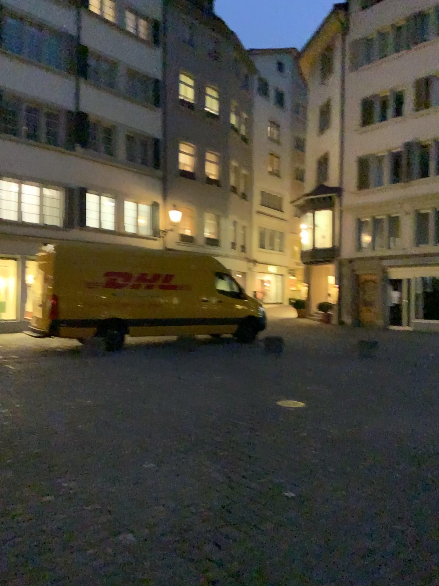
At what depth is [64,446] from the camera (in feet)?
13.5

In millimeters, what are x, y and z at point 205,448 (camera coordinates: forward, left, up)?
(4105, 108, -1371)

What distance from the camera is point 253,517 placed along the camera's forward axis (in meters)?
2.86

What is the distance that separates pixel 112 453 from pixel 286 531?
177 cm

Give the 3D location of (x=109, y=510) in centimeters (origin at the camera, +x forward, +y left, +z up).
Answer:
(294, 66, -136)

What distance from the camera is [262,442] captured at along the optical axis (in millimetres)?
4297

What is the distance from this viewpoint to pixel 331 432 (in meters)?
4.54

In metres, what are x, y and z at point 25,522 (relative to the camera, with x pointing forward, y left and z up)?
(2.79, 1.11, -1.35)

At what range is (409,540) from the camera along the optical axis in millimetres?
2592

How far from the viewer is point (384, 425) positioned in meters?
4.74

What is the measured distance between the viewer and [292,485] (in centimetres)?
334

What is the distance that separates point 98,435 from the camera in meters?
4.43

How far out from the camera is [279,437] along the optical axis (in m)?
4.43

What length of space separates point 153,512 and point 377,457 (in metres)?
1.90
